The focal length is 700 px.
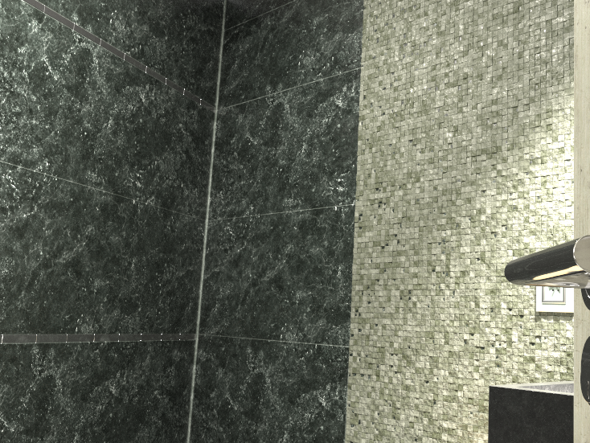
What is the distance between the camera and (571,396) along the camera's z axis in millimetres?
1321

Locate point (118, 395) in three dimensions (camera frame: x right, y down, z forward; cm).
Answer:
(-70, 70, 292)

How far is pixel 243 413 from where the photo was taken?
310 cm

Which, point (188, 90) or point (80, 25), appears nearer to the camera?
point (80, 25)

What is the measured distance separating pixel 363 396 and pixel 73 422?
3.49 ft

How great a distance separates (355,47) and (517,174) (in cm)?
100

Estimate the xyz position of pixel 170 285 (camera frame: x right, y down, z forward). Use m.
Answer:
(-0.55, 0.28, 3.25)

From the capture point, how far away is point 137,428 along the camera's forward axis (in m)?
3.04

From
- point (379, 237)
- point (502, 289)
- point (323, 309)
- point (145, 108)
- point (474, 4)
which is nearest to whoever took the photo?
point (502, 289)

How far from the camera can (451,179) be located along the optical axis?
2.39 m

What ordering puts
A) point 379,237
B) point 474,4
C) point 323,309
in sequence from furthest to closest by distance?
point 323,309 > point 379,237 > point 474,4

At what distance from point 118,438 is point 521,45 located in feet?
7.07

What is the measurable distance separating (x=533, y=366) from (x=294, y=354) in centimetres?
111

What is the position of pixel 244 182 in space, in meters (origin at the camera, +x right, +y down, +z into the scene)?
(-0.23, -0.18, 3.33)

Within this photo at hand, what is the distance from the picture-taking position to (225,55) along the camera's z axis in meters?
3.62

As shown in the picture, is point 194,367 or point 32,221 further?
point 194,367

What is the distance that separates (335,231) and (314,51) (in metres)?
0.83

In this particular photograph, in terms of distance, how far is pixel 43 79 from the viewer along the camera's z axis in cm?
253

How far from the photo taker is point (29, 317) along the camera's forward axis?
2483mm

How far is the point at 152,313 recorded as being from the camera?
3124 millimetres

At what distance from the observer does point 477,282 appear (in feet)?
7.38

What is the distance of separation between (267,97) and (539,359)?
1808 mm

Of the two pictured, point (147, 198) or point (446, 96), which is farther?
point (147, 198)
